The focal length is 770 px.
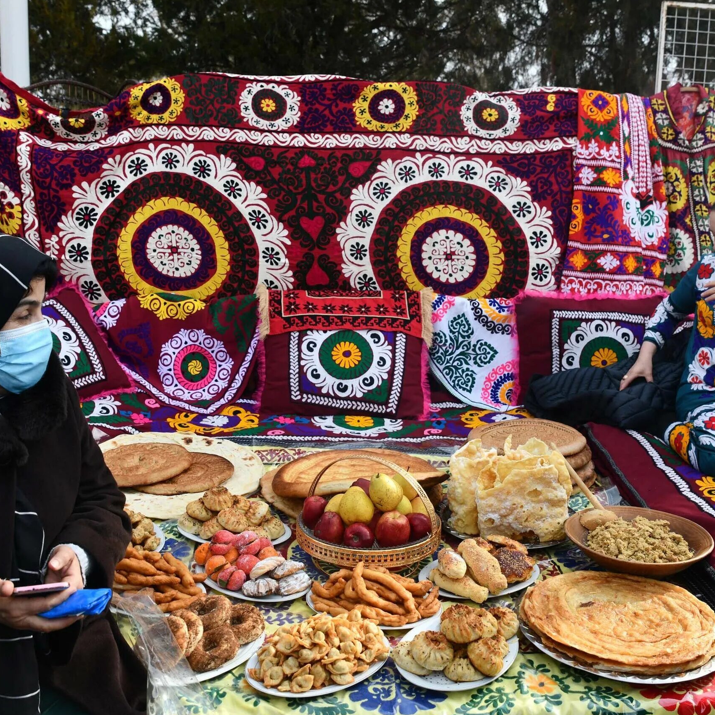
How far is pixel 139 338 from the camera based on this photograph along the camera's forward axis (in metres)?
4.15

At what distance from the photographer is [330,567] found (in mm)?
2361

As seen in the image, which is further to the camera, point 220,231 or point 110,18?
point 110,18

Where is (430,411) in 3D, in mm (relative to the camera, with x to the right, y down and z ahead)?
(377, 281, 4014)

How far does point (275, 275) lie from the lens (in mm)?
4592

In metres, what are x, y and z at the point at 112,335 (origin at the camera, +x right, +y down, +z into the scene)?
(-1.33, -0.12, 4.17)

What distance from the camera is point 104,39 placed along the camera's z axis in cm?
634

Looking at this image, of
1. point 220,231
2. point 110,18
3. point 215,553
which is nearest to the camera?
point 215,553

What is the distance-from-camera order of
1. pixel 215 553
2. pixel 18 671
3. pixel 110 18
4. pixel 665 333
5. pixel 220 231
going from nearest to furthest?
pixel 18 671, pixel 215 553, pixel 665 333, pixel 220 231, pixel 110 18

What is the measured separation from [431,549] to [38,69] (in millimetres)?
5673

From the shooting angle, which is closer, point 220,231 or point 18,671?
point 18,671

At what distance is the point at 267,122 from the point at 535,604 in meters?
3.39

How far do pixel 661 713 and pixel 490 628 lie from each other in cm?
41

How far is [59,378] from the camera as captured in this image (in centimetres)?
173

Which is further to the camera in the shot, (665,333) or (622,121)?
(622,121)

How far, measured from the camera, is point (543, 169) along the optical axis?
4.57 metres

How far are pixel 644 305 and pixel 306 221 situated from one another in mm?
1970

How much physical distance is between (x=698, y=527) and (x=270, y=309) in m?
2.49

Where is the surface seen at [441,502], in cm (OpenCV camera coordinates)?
(30, 51, 275)

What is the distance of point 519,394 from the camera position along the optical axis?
4.17 meters

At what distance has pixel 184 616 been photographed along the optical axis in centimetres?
192

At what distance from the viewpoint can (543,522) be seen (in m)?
2.42

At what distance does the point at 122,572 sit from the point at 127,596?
216 mm
